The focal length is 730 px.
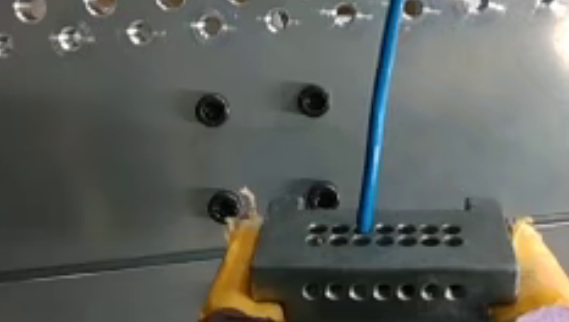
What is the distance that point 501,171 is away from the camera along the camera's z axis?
22.3 cm

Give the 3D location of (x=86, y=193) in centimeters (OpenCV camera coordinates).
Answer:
(-5.9, 1.0, 23.3)

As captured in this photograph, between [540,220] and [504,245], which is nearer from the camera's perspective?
[504,245]

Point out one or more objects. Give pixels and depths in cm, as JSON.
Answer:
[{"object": "connector", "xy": [384, 257], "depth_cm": 11.3}]

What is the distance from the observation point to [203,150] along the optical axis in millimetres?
228

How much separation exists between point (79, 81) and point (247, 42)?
51 millimetres

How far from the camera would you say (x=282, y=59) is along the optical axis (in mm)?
221

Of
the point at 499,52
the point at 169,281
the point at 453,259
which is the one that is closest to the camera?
the point at 453,259

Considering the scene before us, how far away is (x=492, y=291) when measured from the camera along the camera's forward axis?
0.109m

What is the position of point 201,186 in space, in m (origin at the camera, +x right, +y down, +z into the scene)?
(-0.025, 0.008, 0.230)

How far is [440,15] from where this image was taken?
215 mm

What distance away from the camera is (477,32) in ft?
0.707

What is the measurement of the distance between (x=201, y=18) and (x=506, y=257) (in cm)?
13.7

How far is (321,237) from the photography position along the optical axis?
4.69 inches

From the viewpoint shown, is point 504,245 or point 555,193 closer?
point 504,245

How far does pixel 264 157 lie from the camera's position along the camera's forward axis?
0.745 ft

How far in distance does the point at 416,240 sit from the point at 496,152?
4.56 inches

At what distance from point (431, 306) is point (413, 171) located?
117 mm
